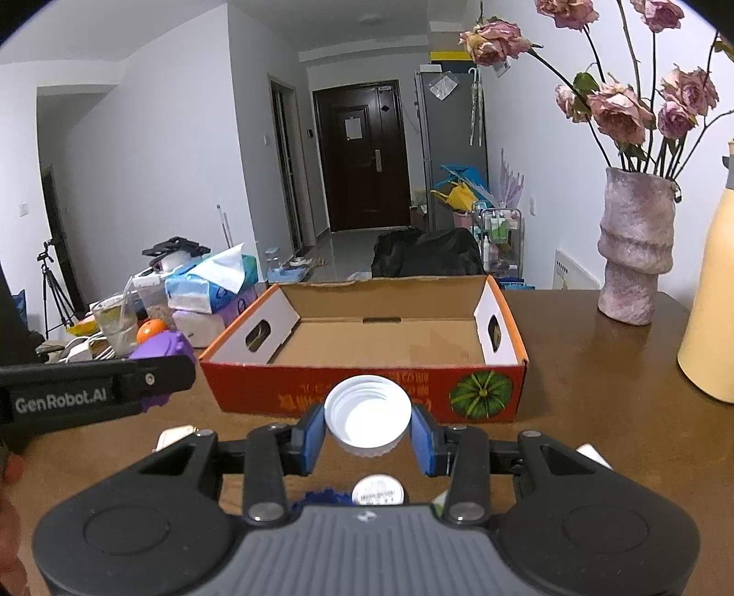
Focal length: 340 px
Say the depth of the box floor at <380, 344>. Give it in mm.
470 mm
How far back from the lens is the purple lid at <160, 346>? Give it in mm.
165 mm
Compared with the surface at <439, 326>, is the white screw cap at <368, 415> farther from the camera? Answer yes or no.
No
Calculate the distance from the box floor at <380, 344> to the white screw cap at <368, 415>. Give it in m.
0.327 m
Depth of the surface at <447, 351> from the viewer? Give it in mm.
431 mm
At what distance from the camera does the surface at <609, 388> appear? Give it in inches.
12.7 in
